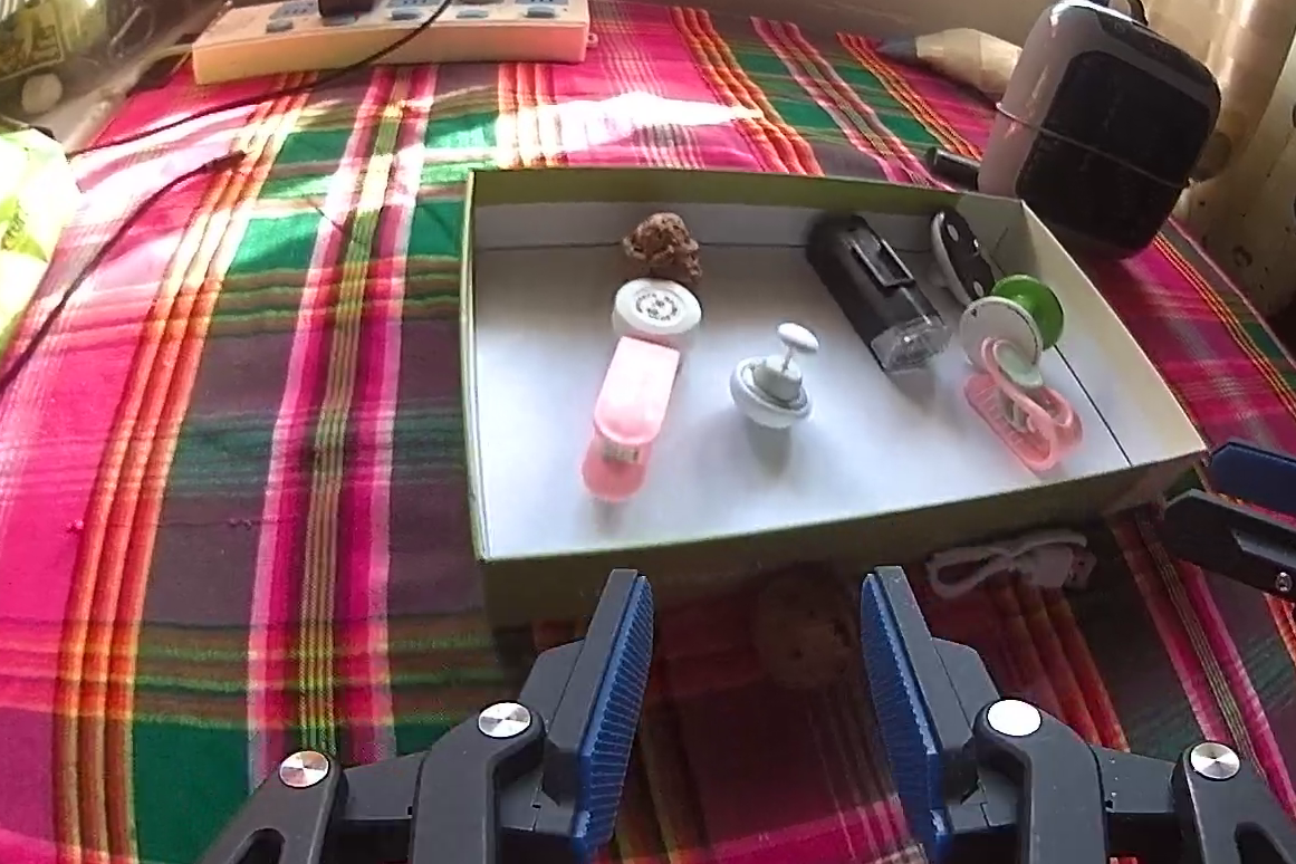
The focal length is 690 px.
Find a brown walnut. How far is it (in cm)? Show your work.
Position in the image: (662, 243)
Opposite edges: (625, 237), (699, 257)
Size in the image = sqrt((699 - 625)**2 + (257 - 237)**2) = 77 px
True size ~ 2.6 cm
Distance from the camera = focal length * true size / size in the image = 690 * 2.6 / 77 = 23.3 cm
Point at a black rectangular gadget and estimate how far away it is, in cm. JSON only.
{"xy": [877, 303], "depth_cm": 24.1}
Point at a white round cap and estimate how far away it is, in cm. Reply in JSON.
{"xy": [656, 310], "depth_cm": 20.7}
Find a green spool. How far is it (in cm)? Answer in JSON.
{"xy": [1023, 319], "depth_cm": 23.4}
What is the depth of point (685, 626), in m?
0.166
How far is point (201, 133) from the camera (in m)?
0.249
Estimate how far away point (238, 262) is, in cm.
20.1
